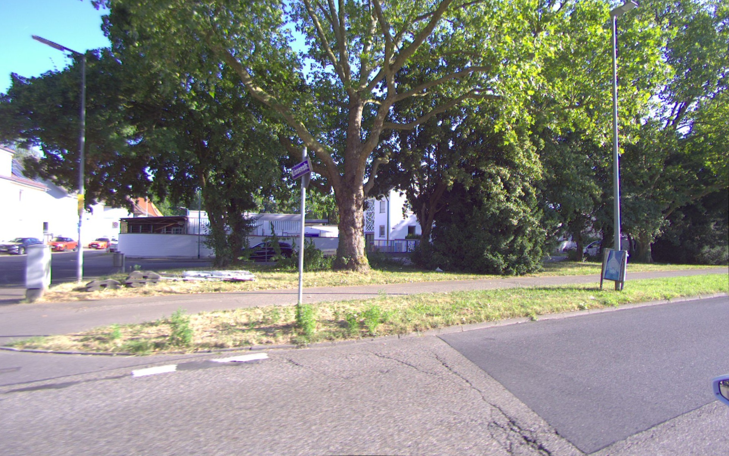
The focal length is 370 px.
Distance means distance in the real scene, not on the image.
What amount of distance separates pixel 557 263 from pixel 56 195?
56.9m

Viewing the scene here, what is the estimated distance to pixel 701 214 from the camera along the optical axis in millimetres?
30914

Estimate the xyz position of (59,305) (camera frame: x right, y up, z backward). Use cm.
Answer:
(-675, -158, -819)

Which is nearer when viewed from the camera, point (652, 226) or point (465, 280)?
point (465, 280)

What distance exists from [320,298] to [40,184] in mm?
47817

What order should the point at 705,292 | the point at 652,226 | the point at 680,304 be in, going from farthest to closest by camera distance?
the point at 652,226, the point at 705,292, the point at 680,304

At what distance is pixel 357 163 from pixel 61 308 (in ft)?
33.6

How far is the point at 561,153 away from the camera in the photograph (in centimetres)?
2142

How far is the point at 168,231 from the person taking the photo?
27.1 meters

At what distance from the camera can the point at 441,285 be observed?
39.7 feet

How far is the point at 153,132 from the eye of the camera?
12.0 m

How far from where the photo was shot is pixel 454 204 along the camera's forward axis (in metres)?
19.6

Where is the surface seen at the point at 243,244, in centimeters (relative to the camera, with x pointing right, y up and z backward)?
(-609, -64, -1840)

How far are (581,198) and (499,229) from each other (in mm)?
5878

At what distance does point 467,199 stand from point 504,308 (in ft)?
42.2

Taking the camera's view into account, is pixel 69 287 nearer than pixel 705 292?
Yes

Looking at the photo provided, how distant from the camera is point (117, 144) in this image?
1134cm

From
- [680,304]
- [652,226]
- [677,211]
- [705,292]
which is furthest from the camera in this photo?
[677,211]

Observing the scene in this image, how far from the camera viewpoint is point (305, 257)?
17403mm

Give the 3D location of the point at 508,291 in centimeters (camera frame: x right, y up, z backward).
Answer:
(374, -153, -985)

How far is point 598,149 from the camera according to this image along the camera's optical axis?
81.7 feet

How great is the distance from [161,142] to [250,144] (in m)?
3.10
